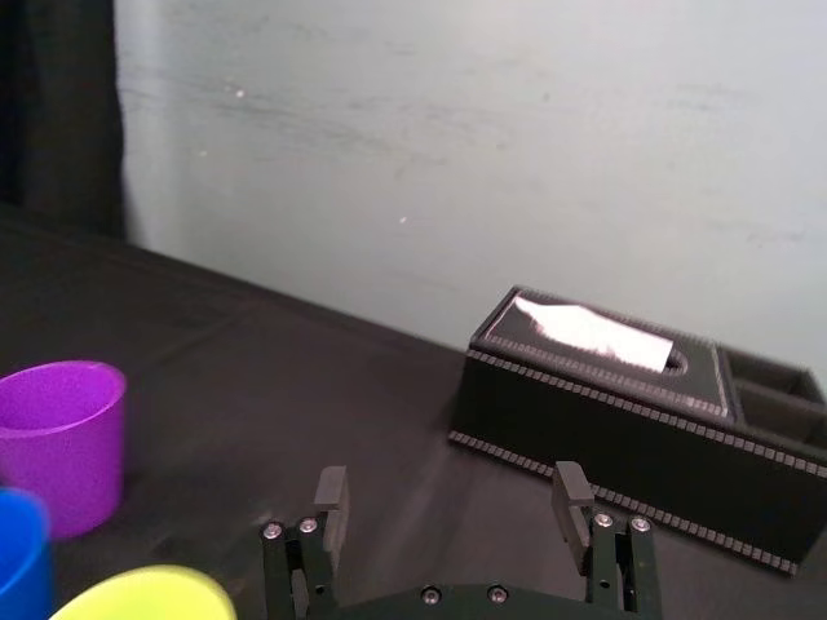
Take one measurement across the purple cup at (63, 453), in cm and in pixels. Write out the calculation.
Real size ≈ 9.6 cm
Edge pixels: (63, 362), (63, 537)
Apparent size = 537 − 362 = 175 px
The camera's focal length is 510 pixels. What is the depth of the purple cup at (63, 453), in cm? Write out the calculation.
Depth = focal length × real size ÷ apparent size = 510 × 9.6 ÷ 175 = 28.0 cm
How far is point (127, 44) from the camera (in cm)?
88.0
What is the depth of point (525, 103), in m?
0.662
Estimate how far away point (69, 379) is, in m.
0.291
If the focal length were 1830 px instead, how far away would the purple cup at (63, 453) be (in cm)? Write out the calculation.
Depth = focal length × real size ÷ apparent size = 1830 × 9.6 ÷ 175 = 100.4 cm
